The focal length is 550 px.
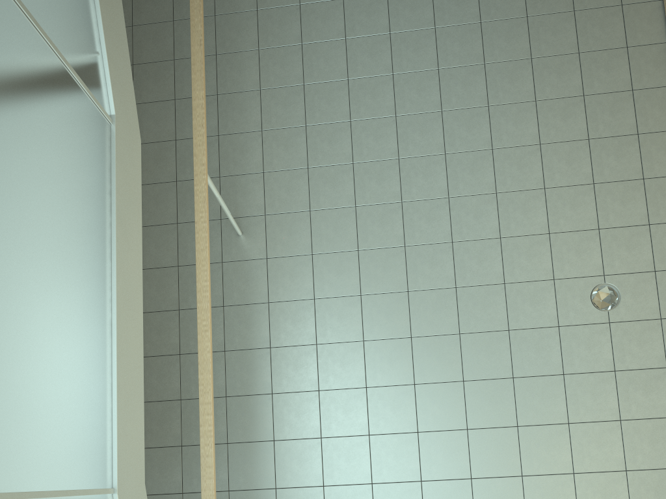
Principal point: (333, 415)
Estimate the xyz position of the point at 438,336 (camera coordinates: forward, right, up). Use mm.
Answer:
(3721, 707, 525)

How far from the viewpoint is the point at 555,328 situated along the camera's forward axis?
12.0ft

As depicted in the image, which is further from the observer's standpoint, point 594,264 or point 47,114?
point 594,264

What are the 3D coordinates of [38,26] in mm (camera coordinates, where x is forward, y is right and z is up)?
(1801, -961, 1265)

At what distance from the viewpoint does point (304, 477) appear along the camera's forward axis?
3.70 m

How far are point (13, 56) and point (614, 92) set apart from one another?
377 centimetres

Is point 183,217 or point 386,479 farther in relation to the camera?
point 183,217

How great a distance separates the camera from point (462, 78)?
3.91 meters

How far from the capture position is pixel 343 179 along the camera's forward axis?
3912mm

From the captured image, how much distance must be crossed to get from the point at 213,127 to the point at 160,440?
232 cm

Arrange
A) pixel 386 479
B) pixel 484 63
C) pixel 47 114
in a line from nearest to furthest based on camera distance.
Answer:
pixel 47 114, pixel 386 479, pixel 484 63

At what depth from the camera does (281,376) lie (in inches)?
149

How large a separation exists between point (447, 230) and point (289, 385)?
5.01 feet

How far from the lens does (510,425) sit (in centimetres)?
361

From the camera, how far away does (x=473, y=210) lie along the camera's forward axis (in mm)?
3794

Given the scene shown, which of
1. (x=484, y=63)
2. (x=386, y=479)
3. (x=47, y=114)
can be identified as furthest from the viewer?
(x=484, y=63)

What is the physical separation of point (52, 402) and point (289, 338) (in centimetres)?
220

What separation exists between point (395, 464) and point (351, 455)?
0.30 metres

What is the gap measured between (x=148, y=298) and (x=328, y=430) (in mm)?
1607

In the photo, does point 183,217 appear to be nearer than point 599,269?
No

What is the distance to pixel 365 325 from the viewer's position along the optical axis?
3777 millimetres

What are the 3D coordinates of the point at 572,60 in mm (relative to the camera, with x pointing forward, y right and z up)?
(3850, 1670, 2473)

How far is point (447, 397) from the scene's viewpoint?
3670 mm
